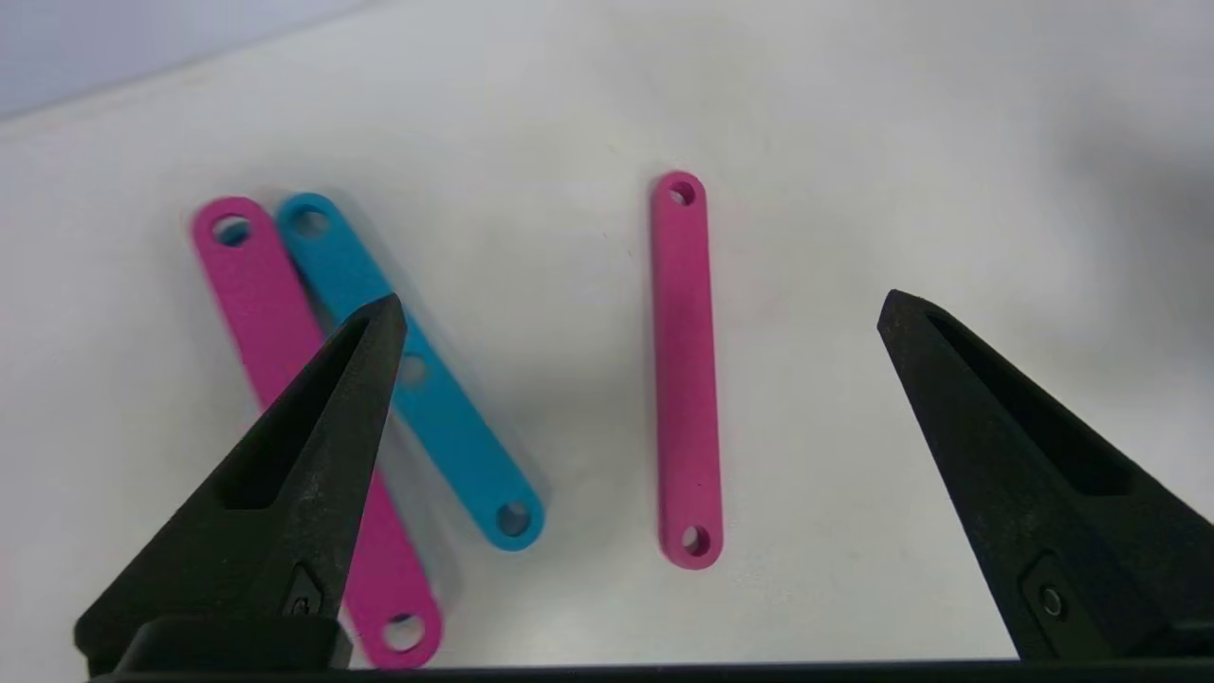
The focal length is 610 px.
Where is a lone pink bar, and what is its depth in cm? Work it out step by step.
Location: (686, 370)
Edge pixels: (680, 171), (692, 569)
Size in the image = √((692 − 680)² + (569 − 171)²) = 398 px
Physical size ≈ 12.9 cm
Distance from the camera = focal length × physical size ÷ size in the image = 610 × 12.9 ÷ 398 = 19.8 cm
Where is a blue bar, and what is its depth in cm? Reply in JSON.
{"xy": [417, 378], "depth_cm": 17.4}
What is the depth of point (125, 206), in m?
0.168
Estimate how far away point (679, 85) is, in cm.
22.9
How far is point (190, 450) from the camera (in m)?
0.158
